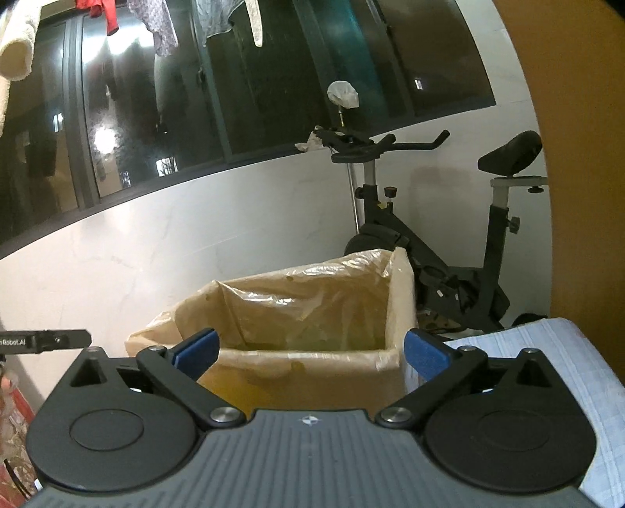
The spot at 405,85 has a depth from the camera of 129 centimetres.
Of the spot at 212,151 and the spot at 367,164, the one sitting further away is the spot at 212,151.
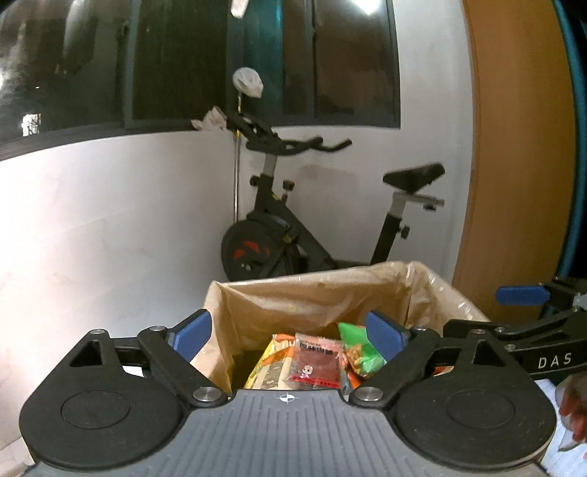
The spot at 181,185 has a depth from the camera of 125 centimetres.
Of the flat red packet @ 317,363 and the exercise bike @ 294,228, the one sitting further away is the exercise bike.
